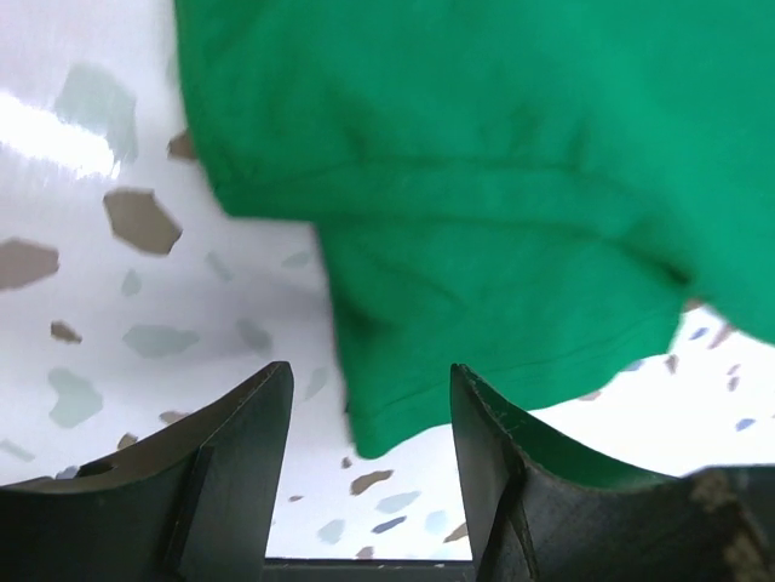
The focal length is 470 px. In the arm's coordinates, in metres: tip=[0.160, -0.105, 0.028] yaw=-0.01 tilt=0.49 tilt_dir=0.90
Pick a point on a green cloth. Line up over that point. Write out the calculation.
Green cloth: at (523, 176)
Where the gripper would land: (351, 337)
Offset right in the picture ≈ 0.060 m
Offset up in the picture ≈ 0.054 m
Picture right, in the arm's axes = (cos(yaw), sin(yaw)) = (cos(-0.01), sin(-0.01)) = (1.000, -0.010)
Picture up, in the arm's axes = (-sin(yaw), cos(yaw)) = (0.010, 1.000)
Move = offset right × picture right + offset up × picture up = 0.060 × (1.000, -0.010) + 0.054 × (0.010, 1.000) = (0.061, 0.053) m
New position = tip + move = (0.160, -0.105) + (0.061, 0.053) = (0.221, -0.052) m
Distance to move = √(0.061² + 0.053²) = 0.081 m
Lined up before moving (within 0.02 m)? 0.081 ≥ 0.02, so no
